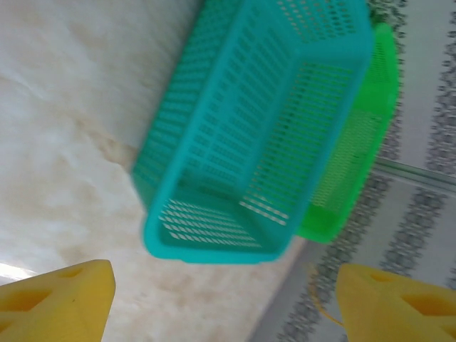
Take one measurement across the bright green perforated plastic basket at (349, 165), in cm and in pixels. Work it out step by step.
Actual size ≈ 38.1 cm
Opposite edges: (319, 241), (394, 43)
Size in pixels = √((394 - 319)² + (241 - 43)²) = 212 px
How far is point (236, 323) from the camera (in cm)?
62.0
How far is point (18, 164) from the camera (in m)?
0.232
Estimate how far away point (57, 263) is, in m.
0.283
